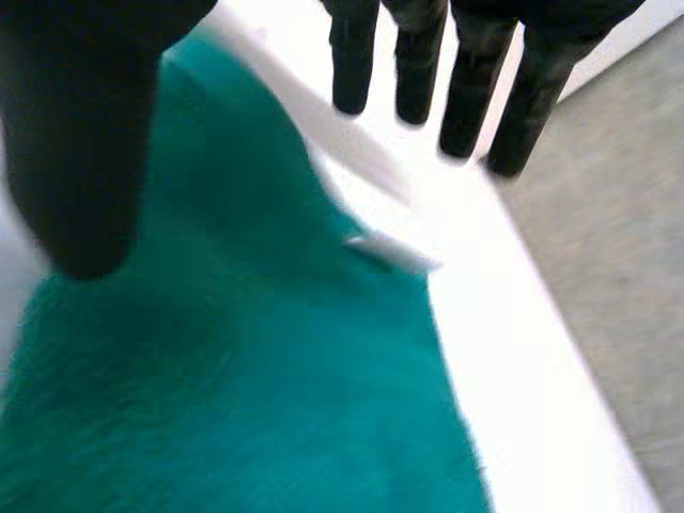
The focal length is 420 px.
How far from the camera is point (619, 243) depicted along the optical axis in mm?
636

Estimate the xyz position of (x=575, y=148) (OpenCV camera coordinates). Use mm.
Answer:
(423, -187, 745)

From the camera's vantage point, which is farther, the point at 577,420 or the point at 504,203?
the point at 504,203

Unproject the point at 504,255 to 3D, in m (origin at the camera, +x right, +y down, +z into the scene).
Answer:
(0.234, 0.004, 0.590)

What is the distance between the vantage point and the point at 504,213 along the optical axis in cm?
77.7

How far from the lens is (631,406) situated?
1.816ft

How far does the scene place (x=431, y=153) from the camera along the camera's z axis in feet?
1.95

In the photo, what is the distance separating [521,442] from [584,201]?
1.712 feet

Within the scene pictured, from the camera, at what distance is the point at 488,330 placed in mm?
387

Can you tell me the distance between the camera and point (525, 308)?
0.52 m

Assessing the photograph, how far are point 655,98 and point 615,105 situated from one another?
0.189 ft

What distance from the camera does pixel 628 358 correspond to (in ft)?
1.89

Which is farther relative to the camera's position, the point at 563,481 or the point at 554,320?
the point at 554,320

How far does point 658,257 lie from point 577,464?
0.37 metres

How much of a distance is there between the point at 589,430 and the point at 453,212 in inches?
11.12

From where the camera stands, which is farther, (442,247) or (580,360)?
(580,360)

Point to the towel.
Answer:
(268, 406)

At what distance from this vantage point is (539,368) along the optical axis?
17.17 inches
